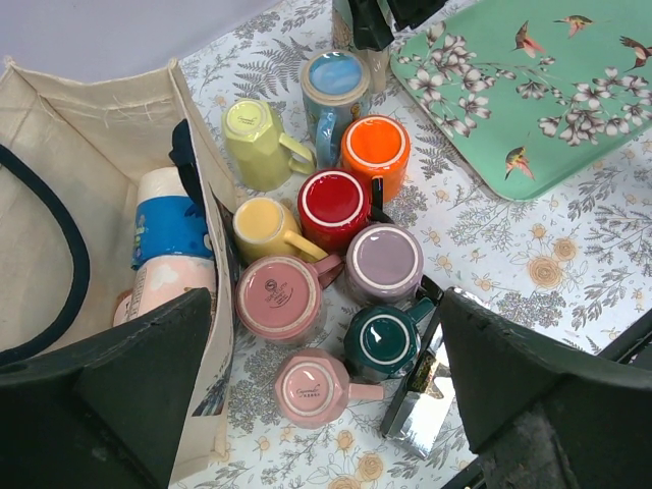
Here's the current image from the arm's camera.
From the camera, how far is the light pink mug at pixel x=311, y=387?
Roughly 36.7 cm.
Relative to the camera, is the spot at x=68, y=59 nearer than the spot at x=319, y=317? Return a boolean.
false
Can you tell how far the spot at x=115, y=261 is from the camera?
About 48.3 cm.
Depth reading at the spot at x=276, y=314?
38.6 cm from the camera.
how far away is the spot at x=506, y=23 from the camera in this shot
Maybe 61.8 cm.
